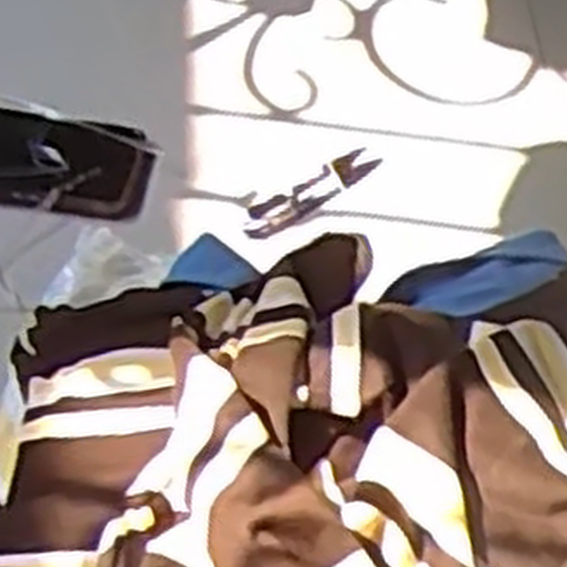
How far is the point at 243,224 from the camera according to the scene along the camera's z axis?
33.04 inches

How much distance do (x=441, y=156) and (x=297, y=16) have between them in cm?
18.1

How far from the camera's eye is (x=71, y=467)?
0.598m

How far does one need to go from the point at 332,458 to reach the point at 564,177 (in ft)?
1.254

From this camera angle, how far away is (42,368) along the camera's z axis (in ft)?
2.180

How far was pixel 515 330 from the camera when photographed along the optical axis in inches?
24.86

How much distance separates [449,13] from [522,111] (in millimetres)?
125

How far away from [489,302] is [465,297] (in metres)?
0.014

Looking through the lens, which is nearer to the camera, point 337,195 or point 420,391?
point 420,391

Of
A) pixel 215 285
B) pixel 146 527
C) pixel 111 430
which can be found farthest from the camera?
pixel 215 285

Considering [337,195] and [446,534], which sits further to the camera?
[337,195]

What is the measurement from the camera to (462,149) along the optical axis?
35.44 inches

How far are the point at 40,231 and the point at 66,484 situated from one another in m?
0.282

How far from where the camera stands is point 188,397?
1.867ft

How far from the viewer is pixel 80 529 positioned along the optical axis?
0.577 metres

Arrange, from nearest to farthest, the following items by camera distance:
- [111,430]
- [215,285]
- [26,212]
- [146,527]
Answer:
1. [146,527]
2. [111,430]
3. [215,285]
4. [26,212]

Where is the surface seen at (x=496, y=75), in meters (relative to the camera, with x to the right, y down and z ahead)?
(0.158, -0.153, 0.951)

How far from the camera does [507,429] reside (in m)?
0.596

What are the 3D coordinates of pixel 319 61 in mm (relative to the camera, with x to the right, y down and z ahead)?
(27, -164, 957)

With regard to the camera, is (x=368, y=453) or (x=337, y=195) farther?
(x=337, y=195)

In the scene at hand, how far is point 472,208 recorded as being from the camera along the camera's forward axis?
862 millimetres

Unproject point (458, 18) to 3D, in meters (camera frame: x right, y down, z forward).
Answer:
(0.136, -0.205, 1.000)

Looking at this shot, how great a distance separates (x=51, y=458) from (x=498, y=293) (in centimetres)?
26.4
